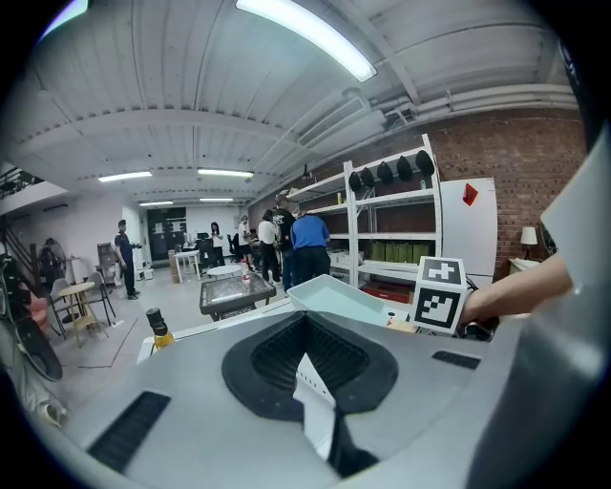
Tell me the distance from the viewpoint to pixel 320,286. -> Close to 0.407 m.
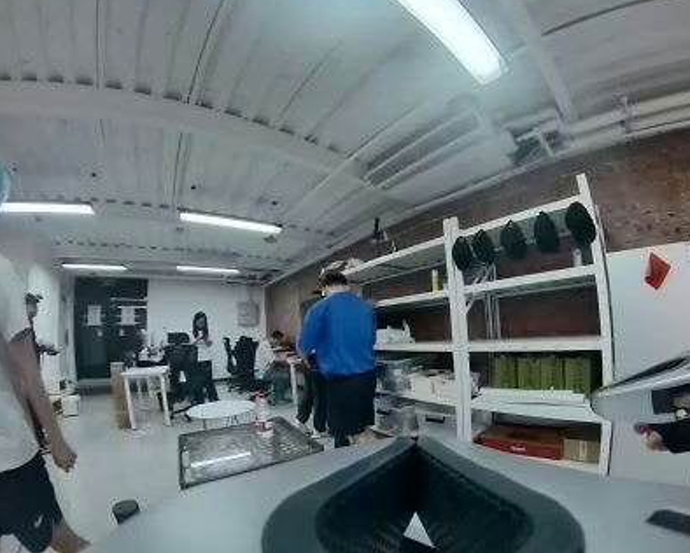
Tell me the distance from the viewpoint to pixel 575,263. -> Close to 1.409 m.
